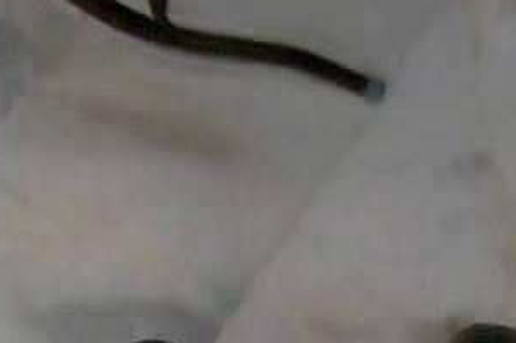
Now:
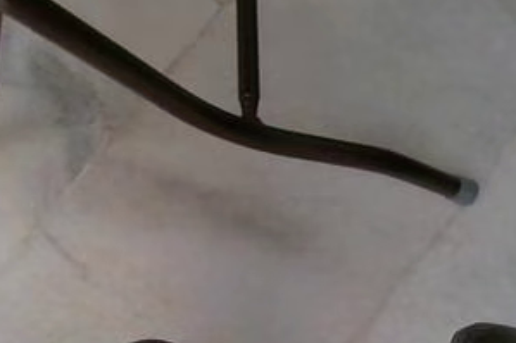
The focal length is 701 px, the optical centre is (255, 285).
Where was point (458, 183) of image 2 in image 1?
[365, 79]
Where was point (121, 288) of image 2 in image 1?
[61, 211]
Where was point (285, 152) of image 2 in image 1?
[197, 50]
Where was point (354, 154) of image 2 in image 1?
[263, 50]
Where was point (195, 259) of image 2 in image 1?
[129, 177]
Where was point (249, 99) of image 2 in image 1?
out of view
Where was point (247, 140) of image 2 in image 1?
[160, 38]
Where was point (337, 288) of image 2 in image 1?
[264, 190]
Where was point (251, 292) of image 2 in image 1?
[184, 202]
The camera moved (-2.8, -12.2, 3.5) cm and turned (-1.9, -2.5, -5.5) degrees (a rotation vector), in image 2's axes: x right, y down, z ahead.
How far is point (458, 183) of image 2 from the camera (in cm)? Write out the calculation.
Match in image 1: (365, 79)
Lens distortion: small
With the camera's turn undone = (365, 79) rotated by (1.9, 2.5, 5.5) degrees = (419, 65)
Shift in y = 65 - 183 = -118 px
Pixels from centre = 65 - 285 = -220 px
Depth = (focal length * move down - pixels from centre * move ahead) / shift = (701 * (-12.2) - (-220) * 3.5) / (-118) = (-8552.2 - (-770)) / (-118) = -7782.2 / (-118) = 66.0 cm
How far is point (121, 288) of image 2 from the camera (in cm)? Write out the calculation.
Match in image 1: (61, 211)
Lens distortion: small
With the camera's turn undone = (61, 211) rotated by (1.9, 2.5, 5.5) degrees = (102, 172)
Shift in y = 172 - 288 = -116 px
Pixels from centre = 172 - 285 = -113 px
Depth = (focal length * move down - pixels from centre * move ahead) / shift = (701 * (-12.2) - (-113) * 3.5) / (-116) = (-8552.2 - (-395.5)) / (-116) = -8156.7 / (-116) = 70.3 cm
